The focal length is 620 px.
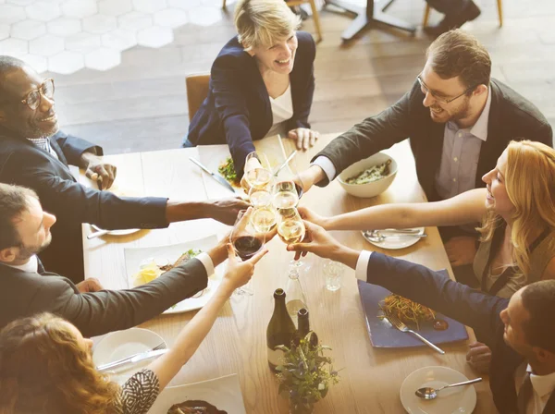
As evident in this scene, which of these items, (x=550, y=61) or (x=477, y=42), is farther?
(x=550, y=61)

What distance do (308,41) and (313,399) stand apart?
69.4 inches

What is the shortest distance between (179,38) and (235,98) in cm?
251

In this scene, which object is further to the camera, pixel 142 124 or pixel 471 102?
pixel 142 124

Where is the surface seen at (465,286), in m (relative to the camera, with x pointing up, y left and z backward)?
(-0.25, -0.58, -1.93)

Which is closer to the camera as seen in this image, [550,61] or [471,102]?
[471,102]

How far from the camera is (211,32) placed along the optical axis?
5.04 meters

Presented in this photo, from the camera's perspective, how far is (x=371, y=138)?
2.51 metres

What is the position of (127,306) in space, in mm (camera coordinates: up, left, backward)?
(-304, 460, -1898)

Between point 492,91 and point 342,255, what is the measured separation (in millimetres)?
910

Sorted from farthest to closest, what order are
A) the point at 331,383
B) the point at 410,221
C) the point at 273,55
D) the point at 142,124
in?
the point at 142,124 → the point at 273,55 → the point at 410,221 → the point at 331,383

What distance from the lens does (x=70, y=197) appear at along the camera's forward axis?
2305 mm

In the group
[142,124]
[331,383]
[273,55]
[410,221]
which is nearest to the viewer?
[331,383]

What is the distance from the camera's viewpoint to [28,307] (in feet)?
6.05

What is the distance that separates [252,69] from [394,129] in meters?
0.69

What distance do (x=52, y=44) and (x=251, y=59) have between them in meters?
2.83

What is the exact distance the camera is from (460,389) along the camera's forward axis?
181cm

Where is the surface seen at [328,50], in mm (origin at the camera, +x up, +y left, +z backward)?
(1227, -402, -4859)

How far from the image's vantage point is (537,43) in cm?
486

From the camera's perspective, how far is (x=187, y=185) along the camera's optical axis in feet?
8.32

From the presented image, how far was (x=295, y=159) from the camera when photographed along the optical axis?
2633 millimetres

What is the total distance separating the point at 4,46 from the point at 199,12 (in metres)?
1.58

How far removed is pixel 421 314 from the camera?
6.52ft
